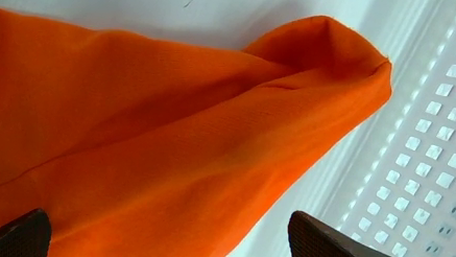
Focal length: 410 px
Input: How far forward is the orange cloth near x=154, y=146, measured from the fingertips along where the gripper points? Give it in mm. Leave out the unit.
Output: 20
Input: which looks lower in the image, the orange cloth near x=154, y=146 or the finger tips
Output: the finger tips
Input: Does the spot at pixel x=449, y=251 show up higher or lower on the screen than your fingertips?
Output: lower
